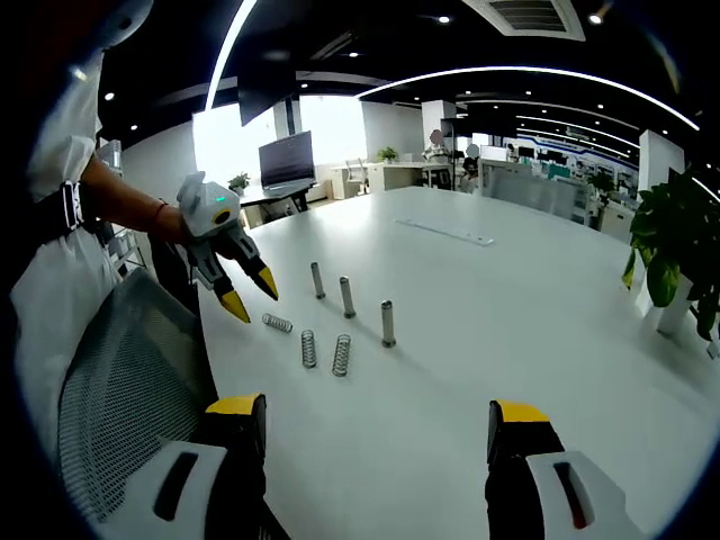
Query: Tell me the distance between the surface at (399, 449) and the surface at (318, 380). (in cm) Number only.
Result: 11.2
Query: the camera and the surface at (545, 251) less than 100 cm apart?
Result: Yes.
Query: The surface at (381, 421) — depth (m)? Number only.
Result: 0.193
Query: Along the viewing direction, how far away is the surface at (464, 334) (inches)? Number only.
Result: 10.9
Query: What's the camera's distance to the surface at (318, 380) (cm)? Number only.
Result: 23.7
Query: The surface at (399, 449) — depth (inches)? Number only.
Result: 6.6
